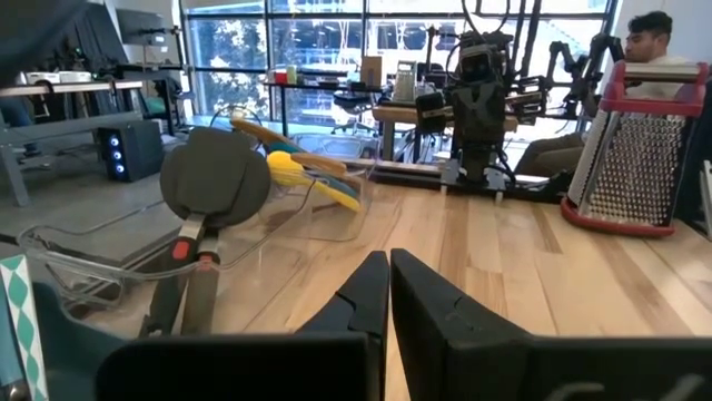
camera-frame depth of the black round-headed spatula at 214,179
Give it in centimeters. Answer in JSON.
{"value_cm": 45.1}
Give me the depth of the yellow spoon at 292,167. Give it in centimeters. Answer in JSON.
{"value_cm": 51.2}
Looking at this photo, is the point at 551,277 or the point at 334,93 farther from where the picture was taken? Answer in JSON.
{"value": "point at 334,93"}
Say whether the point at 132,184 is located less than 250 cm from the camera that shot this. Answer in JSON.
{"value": false}
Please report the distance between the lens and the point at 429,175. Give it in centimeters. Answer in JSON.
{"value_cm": 79.5}
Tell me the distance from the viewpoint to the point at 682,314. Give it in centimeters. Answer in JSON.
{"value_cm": 38.2}
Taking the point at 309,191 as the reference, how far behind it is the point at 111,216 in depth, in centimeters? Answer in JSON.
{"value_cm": 201.5}
